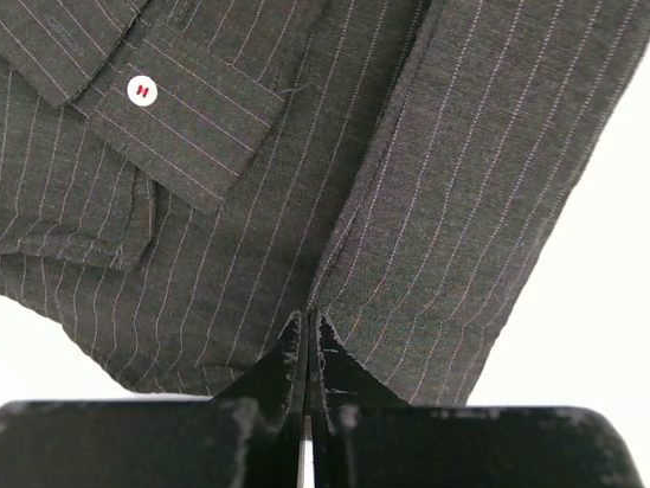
Q: Panning which way, right or left, would bring the small button at <142, 90> through the centre of the view before it exits?
[A] right [B] left
A: B
Q: The buttoned cuff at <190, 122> is bigger than the small button at <142, 90> in real life: false or true?
[A] false [B] true
A: B
Q: Sorting detections by x descending, would the small button at <142, 90> come before or after an object sitting exactly at the image centre?
[A] before [B] after
A: B
Q: If each had a box made to fit it snugly and you swapped their boxes, which would rattle around loosely, the small button at <142, 90> or the buttoned cuff?
[A] the small button [B] the buttoned cuff
A: A
